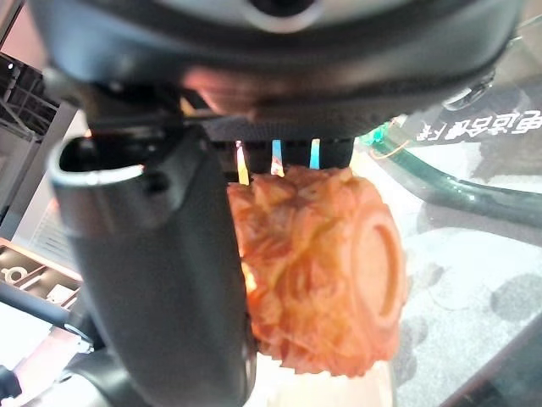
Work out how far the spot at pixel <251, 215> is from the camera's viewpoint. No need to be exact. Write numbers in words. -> Nine centimetres
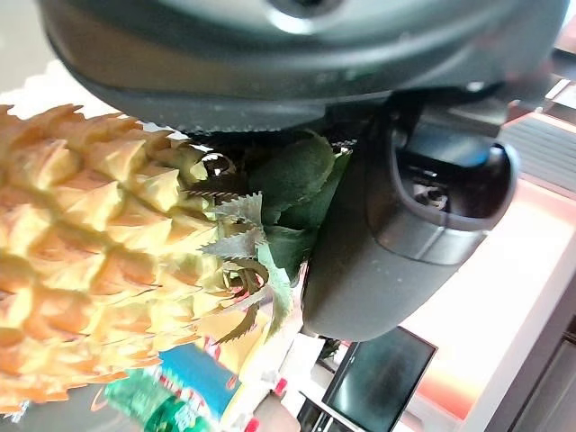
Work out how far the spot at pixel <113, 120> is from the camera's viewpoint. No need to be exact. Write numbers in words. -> Nine centimetres
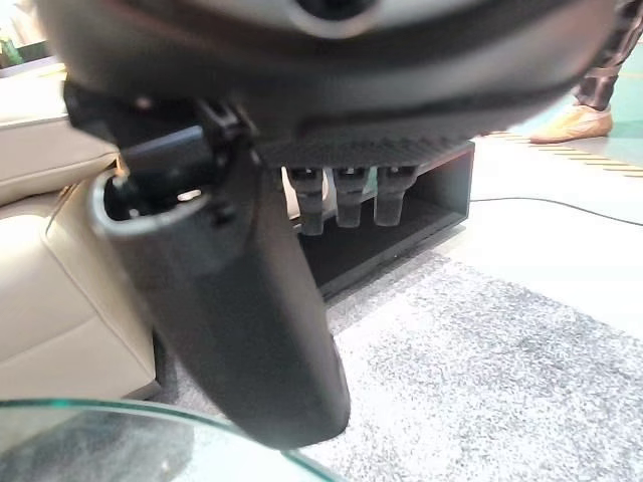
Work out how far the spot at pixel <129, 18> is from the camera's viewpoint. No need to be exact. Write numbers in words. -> Four centimetres
